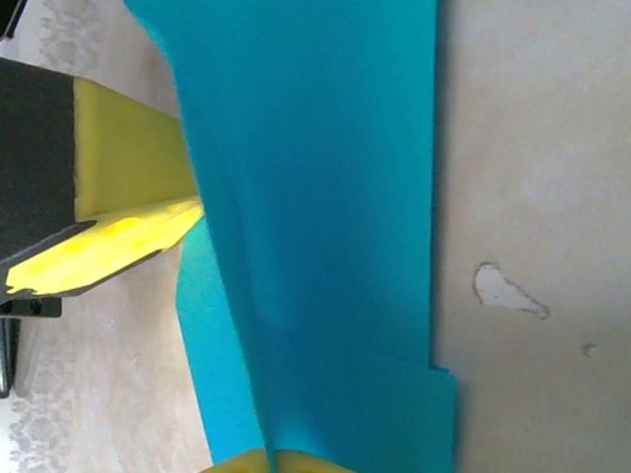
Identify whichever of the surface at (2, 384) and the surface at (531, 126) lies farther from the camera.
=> The surface at (2, 384).
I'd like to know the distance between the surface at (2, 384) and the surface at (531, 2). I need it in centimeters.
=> 46.3 centimeters.
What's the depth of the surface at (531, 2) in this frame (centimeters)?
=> 7.9 centimeters.
